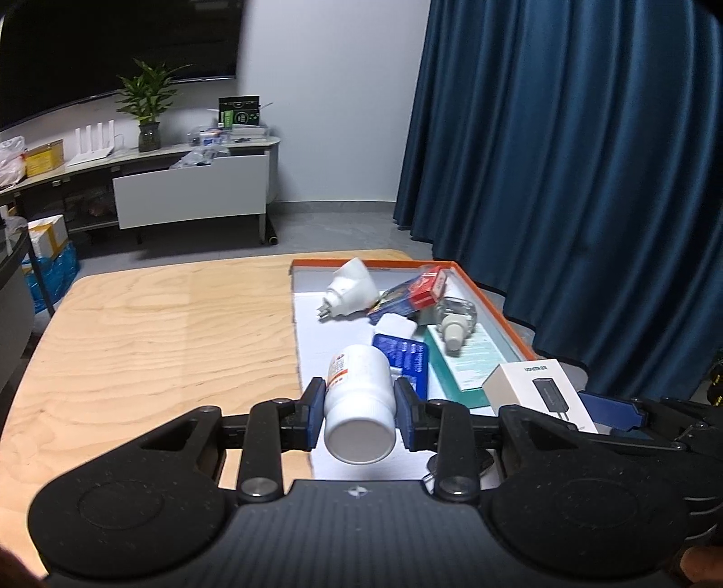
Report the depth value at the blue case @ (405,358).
It's 31.1 centimeters away.
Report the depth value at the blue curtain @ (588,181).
It's 78.0 centimeters away.
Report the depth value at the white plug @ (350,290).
It's 38.4 centimeters away.
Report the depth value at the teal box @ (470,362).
It's 31.7 centimeters away.
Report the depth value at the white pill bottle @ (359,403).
It's 12.8 centimeters away.
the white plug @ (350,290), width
Best guess: 7.2 centimeters.
